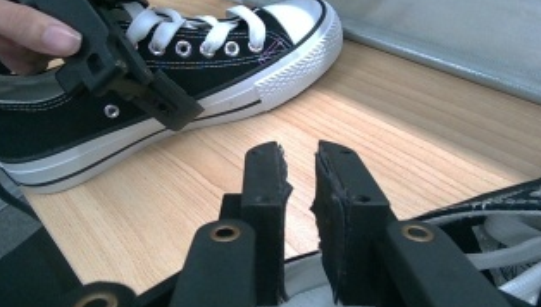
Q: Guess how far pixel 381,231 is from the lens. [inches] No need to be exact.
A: around 3in
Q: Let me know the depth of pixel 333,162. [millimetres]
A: around 93mm
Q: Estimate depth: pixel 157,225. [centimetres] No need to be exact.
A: around 22cm
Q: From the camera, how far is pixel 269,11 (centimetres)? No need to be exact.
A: around 26cm
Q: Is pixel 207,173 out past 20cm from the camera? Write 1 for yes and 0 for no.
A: 1
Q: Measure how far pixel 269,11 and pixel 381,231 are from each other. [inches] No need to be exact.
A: around 9in
